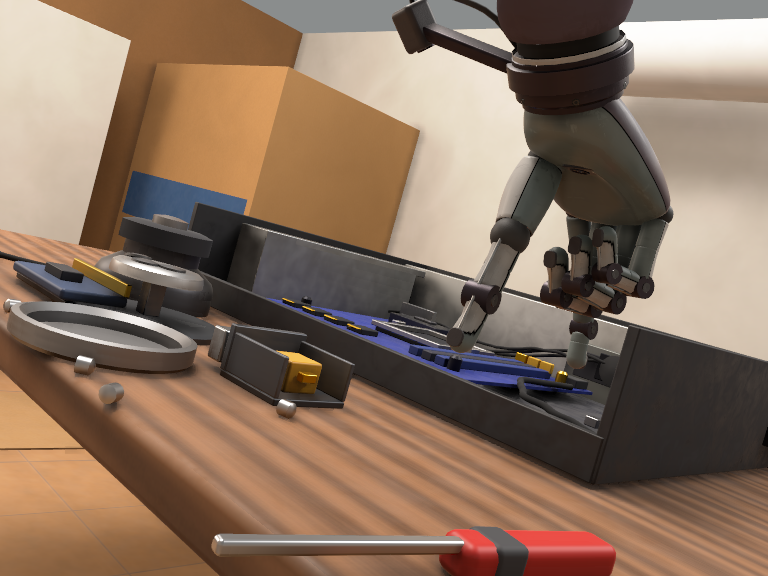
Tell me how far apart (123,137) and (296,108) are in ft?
3.50

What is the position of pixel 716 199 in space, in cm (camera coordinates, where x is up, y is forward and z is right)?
(27.6, 225.2, 103.7)

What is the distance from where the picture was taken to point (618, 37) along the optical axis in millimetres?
379

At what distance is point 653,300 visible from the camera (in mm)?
2339

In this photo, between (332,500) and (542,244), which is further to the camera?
(542,244)

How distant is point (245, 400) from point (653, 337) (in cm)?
43.0

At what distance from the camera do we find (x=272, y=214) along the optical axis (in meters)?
2.71

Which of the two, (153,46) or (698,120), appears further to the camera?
(153,46)

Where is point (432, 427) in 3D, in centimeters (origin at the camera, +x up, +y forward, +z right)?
(-16.0, 83.0, 5.6)

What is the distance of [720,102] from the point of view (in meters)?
2.29

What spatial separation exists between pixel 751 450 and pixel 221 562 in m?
0.94

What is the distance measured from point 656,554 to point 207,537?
36.5 cm

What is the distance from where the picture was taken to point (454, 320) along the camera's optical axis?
162.8 centimetres

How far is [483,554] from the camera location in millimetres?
429

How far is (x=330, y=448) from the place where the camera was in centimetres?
63.6

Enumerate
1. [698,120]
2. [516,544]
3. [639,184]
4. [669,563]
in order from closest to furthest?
[639,184]
[516,544]
[669,563]
[698,120]

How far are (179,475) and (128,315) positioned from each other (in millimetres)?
402

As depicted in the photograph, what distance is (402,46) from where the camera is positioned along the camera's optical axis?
3.31 metres

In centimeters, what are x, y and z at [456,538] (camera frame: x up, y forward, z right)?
(-15.1, 43.5, 4.4)

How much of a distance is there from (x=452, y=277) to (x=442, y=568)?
48.23 inches

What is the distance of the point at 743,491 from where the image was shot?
965 mm

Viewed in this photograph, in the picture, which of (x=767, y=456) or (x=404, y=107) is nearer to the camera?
(x=767, y=456)

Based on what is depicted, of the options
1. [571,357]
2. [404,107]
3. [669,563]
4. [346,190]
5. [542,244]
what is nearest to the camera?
[571,357]
